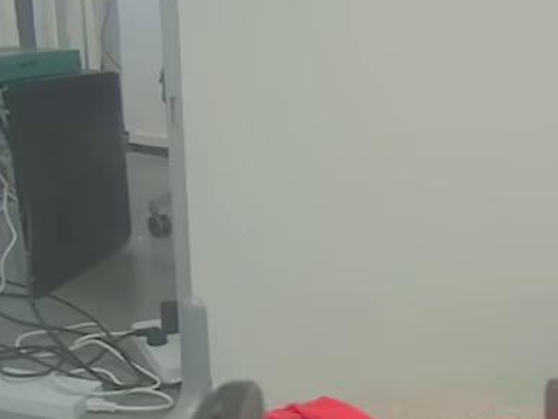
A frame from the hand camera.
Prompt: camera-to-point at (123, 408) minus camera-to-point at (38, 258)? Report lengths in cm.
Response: Close to -48cm.

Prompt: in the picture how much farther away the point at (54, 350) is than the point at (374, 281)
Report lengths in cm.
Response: 58cm behind.

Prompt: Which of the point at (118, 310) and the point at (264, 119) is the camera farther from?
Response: It's the point at (118, 310).

